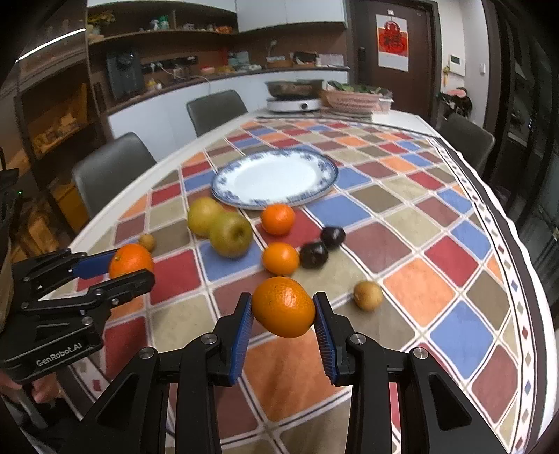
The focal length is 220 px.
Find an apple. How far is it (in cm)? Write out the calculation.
Pixel: (230, 231)
Edge pixels: (220, 254), (241, 215)
Size in pixels = sqrt((241 - 220)**2 + (254 - 215)**2) = 44 px
Physical size ~ 4.6 cm
Distance from the camera = focal length * physical size / size in pixels = 220 * 4.6 / 44 = 23.0 cm
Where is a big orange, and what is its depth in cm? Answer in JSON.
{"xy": [282, 306], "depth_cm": 10.1}
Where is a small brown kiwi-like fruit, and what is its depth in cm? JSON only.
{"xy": [367, 297], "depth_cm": 16.7}
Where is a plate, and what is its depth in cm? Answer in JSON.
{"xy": [293, 177], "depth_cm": 35.8}
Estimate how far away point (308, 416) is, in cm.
11.8
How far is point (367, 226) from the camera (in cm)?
25.8
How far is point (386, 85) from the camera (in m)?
1.644
